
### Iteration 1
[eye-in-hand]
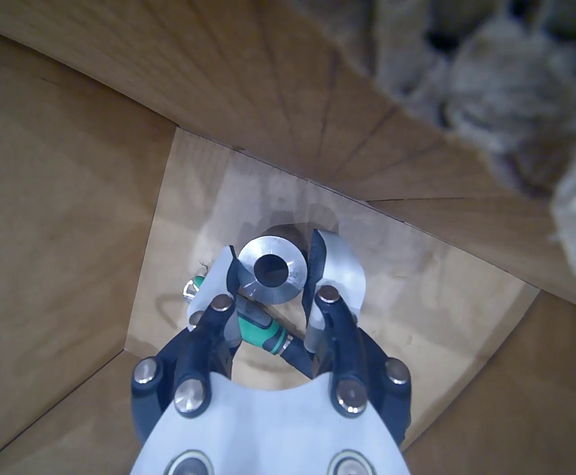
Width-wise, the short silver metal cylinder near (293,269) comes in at 3.6 cm.

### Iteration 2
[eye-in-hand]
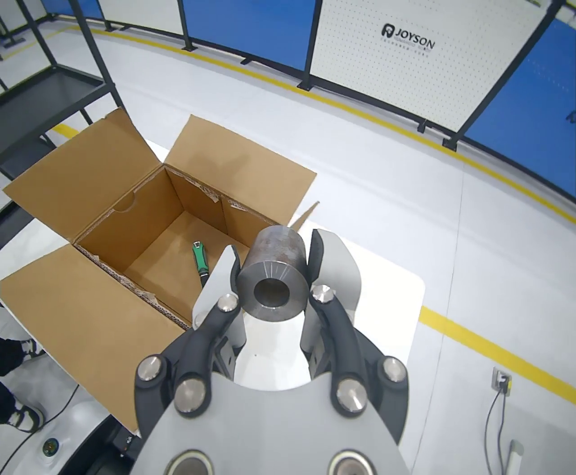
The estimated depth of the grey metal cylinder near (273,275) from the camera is 10.6 cm.
